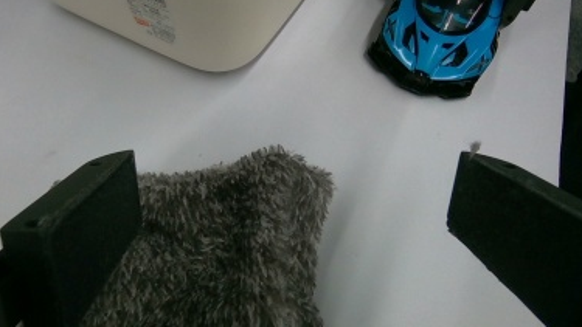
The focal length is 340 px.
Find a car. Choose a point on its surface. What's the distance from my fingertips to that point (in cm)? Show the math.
Where the fingertips would meet: pixel (292, 163), depth ≈ 11.4 cm
Car: pixel (433, 47), depth ≈ 19.8 cm
Ahead = object depth - fingertip depth = 19.8 - 11.4 = 8.4 cm
Right of the fingertips ≈ 9.1 cm
Down from the fingertips ≈ -6.3 cm
Distance = sqrt(ahead^2 + right^2 + down^2) = sqrt(8.4^2 + 9.1^2 + (-6.3)^2) = 13.9 cm
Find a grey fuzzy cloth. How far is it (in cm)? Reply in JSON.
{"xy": [216, 267], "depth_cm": 12.5}
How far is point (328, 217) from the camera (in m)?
0.17
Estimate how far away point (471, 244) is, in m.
0.09
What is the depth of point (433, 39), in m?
0.20
